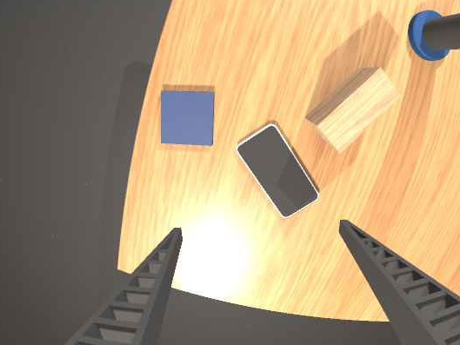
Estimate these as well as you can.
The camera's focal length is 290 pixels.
[INFO] required lateral move for the tile at pixel x=187, y=117: left
[INFO] end effector tip to the phone distance (mm): 286
[INFO] side offset from the fingertips to the block at pixel x=353, y=107 (mm; count right as positive): +142
